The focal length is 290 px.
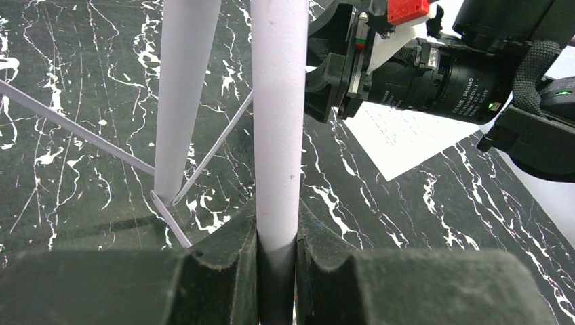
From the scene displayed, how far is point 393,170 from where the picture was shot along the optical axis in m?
0.40

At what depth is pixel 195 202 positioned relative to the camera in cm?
27.2

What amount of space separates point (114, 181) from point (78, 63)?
0.14 m

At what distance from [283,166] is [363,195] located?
29.3 cm

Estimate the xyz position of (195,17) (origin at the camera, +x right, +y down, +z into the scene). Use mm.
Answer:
(-30, -51, 101)

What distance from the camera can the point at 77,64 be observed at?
297 millimetres

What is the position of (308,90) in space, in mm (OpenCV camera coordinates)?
(21, -62, 240)

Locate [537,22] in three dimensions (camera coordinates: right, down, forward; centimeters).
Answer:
(15.9, -9.0, 18.1)

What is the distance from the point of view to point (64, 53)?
0.30 meters

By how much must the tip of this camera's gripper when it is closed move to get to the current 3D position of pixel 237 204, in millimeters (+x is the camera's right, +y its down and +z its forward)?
(-41, 21, 137)

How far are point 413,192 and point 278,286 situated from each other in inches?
13.57

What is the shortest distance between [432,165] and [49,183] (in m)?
0.46

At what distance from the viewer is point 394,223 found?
349mm

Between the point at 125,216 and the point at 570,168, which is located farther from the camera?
the point at 125,216

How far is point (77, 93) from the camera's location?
28.1cm

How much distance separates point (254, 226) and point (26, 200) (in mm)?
224

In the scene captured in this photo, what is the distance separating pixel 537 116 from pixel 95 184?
0.33m

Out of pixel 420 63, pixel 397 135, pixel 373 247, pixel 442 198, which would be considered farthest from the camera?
pixel 397 135

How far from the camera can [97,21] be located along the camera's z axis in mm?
336

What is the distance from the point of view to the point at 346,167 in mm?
365

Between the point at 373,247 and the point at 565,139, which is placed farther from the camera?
the point at 373,247

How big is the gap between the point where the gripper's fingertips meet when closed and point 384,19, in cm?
12.0

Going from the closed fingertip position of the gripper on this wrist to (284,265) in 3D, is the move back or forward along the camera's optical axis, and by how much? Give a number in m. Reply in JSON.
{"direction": "back", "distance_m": 0.057}

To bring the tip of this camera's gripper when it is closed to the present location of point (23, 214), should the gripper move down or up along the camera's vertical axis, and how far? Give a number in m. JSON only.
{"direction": "down", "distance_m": 0.019}

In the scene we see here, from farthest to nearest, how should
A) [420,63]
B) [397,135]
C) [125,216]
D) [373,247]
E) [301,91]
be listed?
[397,135]
[373,247]
[125,216]
[420,63]
[301,91]

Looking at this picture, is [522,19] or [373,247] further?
[373,247]

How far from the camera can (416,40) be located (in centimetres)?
22.3
